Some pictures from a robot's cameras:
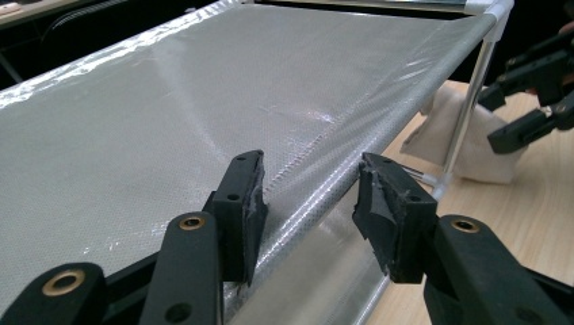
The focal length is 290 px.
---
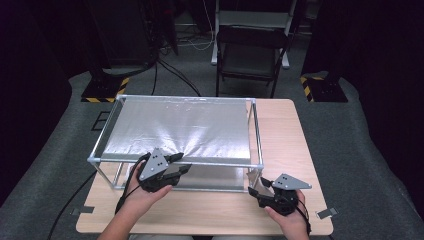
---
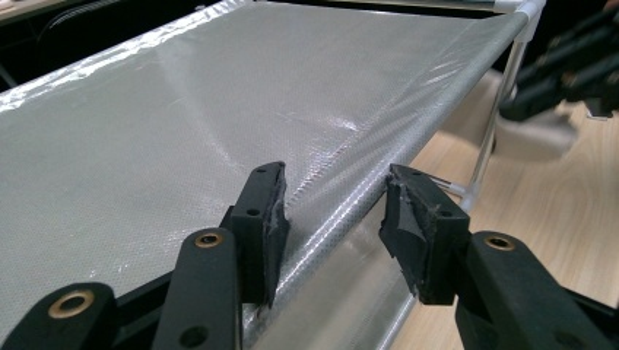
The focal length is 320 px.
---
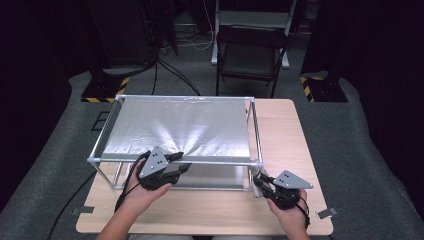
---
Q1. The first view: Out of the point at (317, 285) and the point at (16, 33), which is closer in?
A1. The point at (317, 285).

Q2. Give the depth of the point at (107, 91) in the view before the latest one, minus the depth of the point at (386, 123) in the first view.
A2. 12.6 cm.

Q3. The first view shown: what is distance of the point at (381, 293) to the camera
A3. About 25.7 cm.

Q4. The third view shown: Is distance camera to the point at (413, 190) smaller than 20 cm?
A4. Yes.

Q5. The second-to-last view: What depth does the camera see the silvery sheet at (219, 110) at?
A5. About 21.8 cm.

